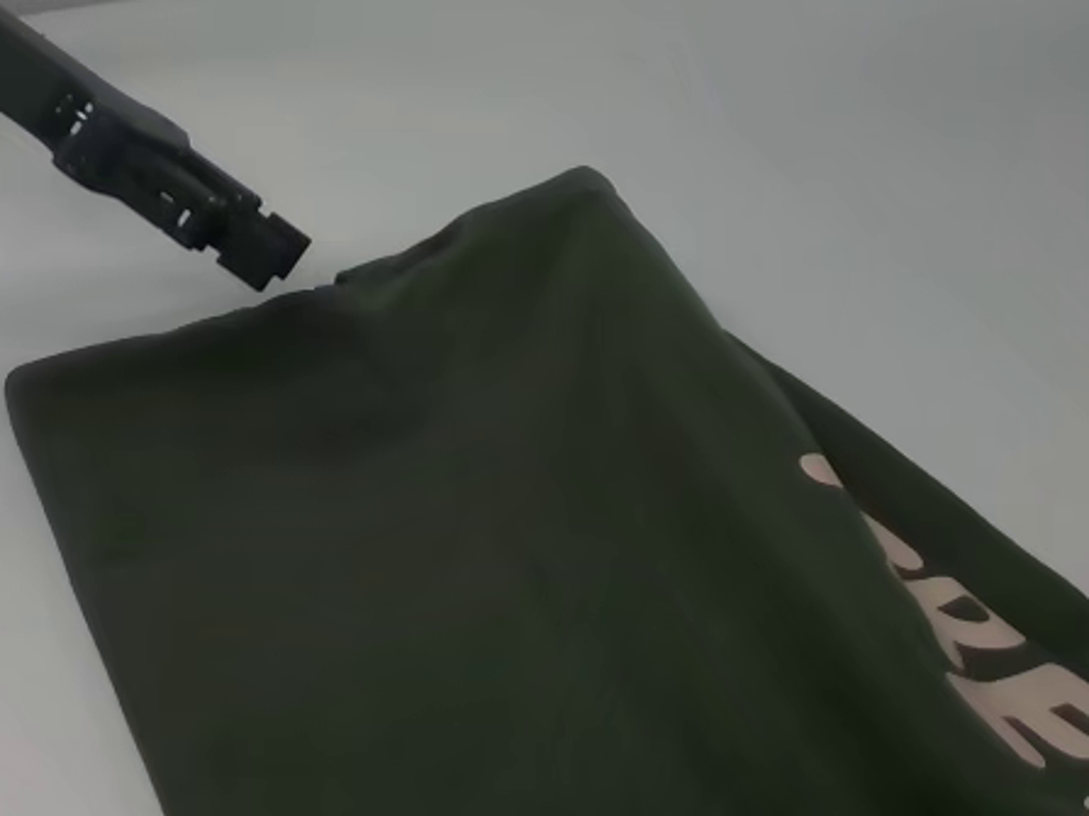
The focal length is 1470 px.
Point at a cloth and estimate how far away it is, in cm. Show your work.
Position in the image: (459, 529)
Edges: (40, 493), (946, 493)
Size in pixels = 946 − 40 = 906 px
Physical size ≈ 29.3 cm
Depth = focal length × physical size ÷ size in pixels = 1470 × 29.3 ÷ 906 = 47.5 cm
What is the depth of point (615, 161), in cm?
68.3
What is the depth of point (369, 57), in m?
0.796
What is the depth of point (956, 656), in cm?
41.8
